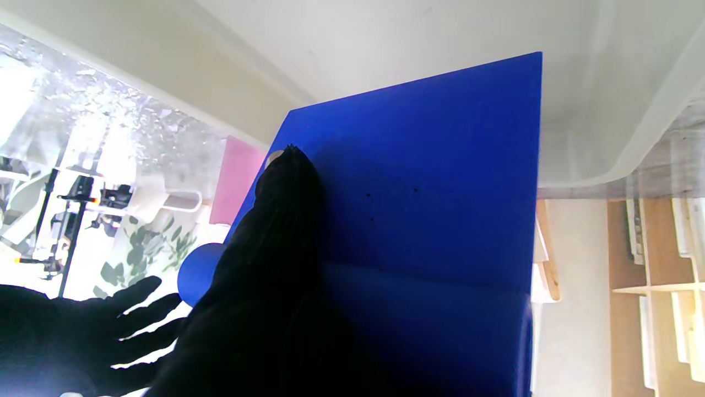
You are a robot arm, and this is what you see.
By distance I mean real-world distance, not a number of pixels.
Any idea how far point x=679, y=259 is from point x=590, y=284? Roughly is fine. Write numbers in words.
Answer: eight centimetres
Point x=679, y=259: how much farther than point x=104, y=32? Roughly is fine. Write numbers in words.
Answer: sixteen centimetres
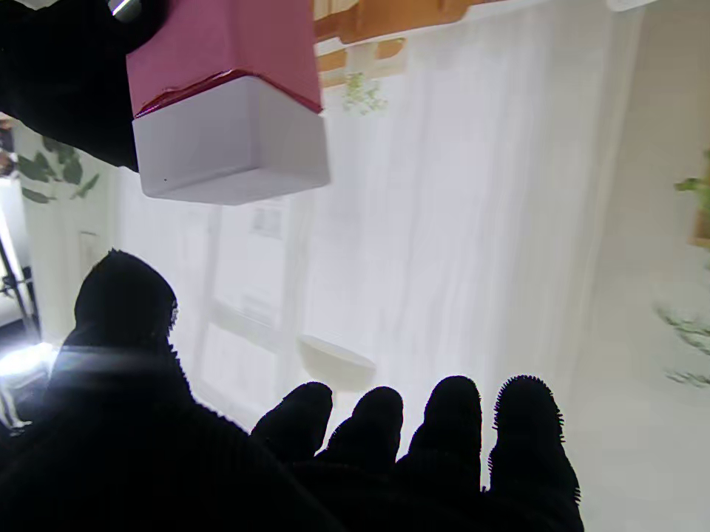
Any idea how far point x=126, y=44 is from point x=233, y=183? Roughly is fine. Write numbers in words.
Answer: six centimetres
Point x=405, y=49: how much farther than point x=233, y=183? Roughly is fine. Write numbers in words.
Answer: thirty-four centimetres
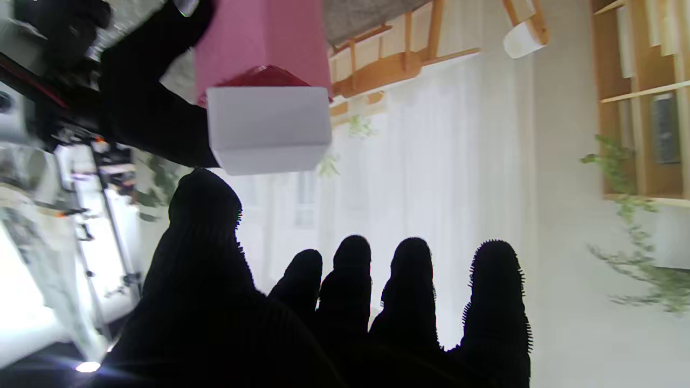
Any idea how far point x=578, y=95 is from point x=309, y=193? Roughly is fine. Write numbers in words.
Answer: forty-nine centimetres
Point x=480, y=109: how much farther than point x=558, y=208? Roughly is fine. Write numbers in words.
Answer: seven centimetres
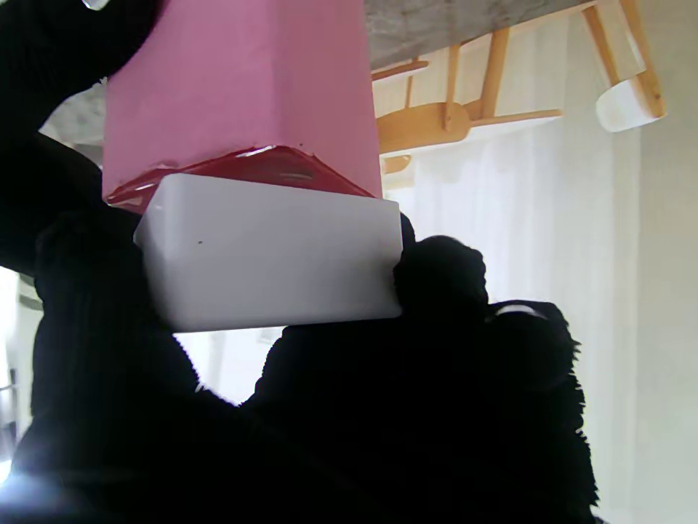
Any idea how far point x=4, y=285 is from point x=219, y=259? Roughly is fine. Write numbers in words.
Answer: one hundred twenty-six centimetres
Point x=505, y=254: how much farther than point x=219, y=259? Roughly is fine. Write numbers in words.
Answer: thirty-three centimetres
